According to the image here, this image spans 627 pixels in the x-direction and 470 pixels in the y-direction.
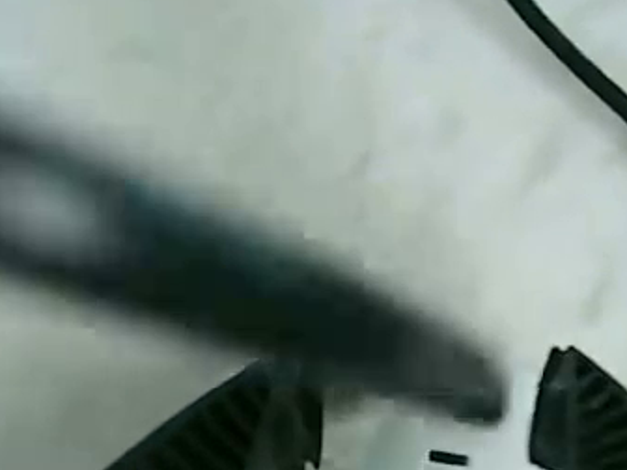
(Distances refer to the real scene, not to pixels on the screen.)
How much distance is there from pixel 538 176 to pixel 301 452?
0.281ft

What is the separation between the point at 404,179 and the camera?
177mm

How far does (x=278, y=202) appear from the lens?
17.5cm

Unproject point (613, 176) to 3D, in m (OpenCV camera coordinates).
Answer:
(0.065, -0.013, 0.179)

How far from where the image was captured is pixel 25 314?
166 mm

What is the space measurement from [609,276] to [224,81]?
91mm

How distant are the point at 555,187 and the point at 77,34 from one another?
0.352ft

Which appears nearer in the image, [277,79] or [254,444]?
[254,444]

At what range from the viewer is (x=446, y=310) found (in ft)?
0.550

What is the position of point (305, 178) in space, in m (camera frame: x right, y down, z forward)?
(-0.002, -0.012, 0.177)

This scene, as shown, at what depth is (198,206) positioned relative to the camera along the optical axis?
0.174m

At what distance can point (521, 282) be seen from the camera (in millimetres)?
170

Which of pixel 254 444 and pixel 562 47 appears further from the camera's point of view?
pixel 562 47

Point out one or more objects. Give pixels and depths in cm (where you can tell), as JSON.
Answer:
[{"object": "blurred black cord", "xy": [47, 222]}, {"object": "small white connector block", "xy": [411, 457], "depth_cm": 15.7}]

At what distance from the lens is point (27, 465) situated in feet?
0.513

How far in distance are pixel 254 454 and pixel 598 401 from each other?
0.049 metres

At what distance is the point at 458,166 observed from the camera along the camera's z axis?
17.9cm

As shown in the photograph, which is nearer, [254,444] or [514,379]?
[254,444]
